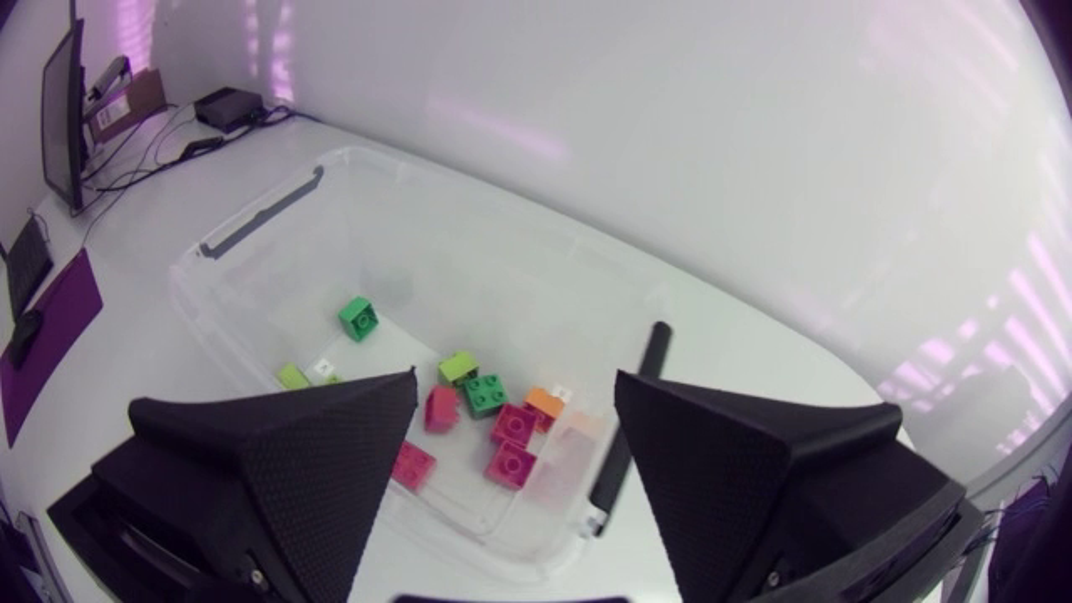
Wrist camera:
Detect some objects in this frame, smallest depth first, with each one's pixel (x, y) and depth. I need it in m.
- red toy brick: [412, 466], 0.264 m
- red toy brick: [511, 464], 0.281 m
- lime green toy brick: [290, 377], 0.283 m
- red toy brick: [441, 402], 0.299 m
- red toy brick: [516, 424], 0.306 m
- orange toy brick: [548, 407], 0.307 m
- green toy brick: [484, 396], 0.318 m
- lime green toy brick: [459, 367], 0.320 m
- clear plastic bin: [365, 262], 0.339 m
- lime green toy brick: [357, 319], 0.346 m
- small black box: [226, 109], 0.607 m

